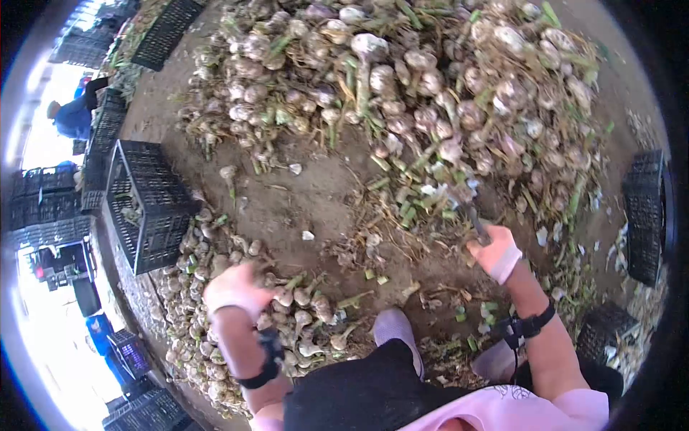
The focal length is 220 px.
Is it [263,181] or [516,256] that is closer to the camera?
[516,256]

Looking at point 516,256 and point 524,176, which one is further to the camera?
point 524,176

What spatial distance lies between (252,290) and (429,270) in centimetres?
36.7

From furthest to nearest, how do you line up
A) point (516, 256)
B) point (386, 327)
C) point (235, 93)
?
point (386, 327), point (235, 93), point (516, 256)

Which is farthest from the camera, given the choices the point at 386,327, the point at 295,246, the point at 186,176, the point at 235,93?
the point at 186,176

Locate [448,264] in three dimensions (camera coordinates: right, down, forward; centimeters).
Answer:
(24.0, 10.7, 44.5)

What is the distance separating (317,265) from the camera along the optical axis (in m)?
0.527

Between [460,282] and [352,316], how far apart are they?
0.281 metres

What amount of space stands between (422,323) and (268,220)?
0.469 meters

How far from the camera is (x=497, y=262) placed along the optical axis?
0.889ft

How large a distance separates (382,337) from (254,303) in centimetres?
32.0

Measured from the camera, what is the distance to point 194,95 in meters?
0.413

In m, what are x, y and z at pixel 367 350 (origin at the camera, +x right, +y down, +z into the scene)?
(0.070, 0.366, 0.516)

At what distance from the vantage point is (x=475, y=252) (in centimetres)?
30.6

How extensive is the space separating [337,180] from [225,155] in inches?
14.59

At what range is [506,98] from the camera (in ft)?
0.672

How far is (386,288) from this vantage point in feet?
1.589

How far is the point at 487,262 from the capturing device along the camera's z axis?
0.284 meters

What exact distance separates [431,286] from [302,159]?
42.5 cm

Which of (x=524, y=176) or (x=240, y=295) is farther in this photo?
(x=524, y=176)

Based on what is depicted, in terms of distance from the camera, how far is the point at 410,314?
472mm

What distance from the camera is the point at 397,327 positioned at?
45.3cm

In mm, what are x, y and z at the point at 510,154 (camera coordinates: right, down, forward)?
(332, -122, 328)
